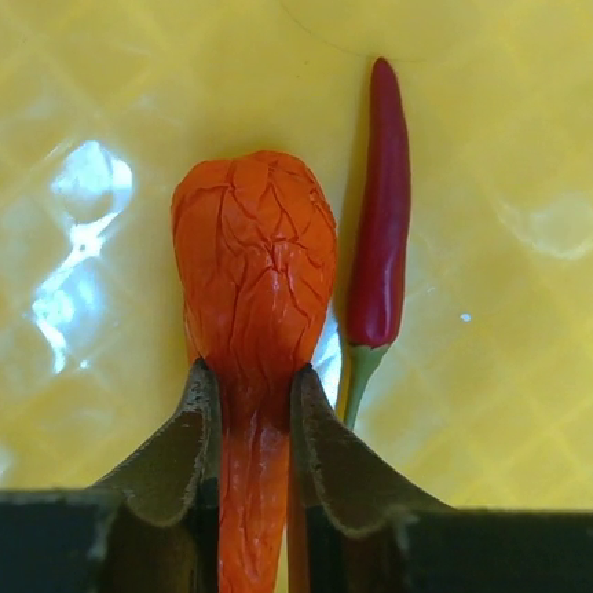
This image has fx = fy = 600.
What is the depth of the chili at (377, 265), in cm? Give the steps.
Physical span ~ 8.5 cm
Edges: (362, 398), (399, 86)
Apparent span = sqrt((399 - 362)**2 + (398 - 86)**2) = 314 px
Depth = focal length * physical span / apparent span = 600 * 8.5 / 314 = 16.2 cm
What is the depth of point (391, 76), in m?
0.149
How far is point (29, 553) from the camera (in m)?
0.033
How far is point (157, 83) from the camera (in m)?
0.146
